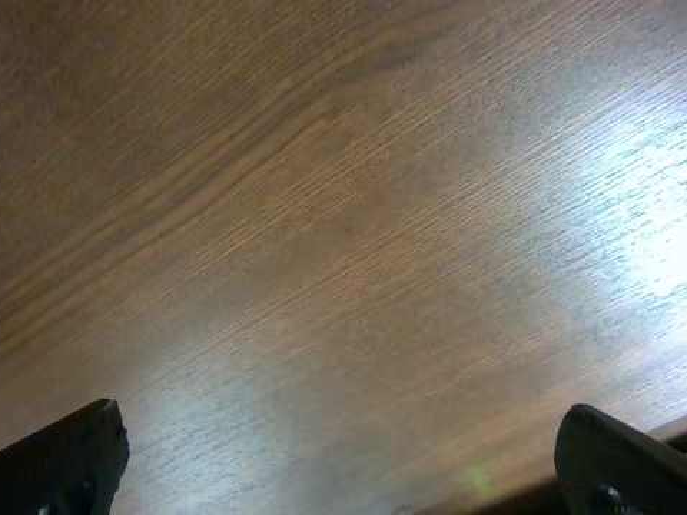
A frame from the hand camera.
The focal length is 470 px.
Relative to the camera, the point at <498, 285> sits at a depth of 269 millimeters.
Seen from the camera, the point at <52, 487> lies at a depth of 72 millimeters.
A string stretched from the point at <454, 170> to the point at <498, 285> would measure 75 millimeters.
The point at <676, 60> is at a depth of 217 millimeters.
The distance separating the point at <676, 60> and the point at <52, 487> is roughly 280 millimeters.
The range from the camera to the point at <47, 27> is 212 millimeters.
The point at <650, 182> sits 242 millimeters from the camera.
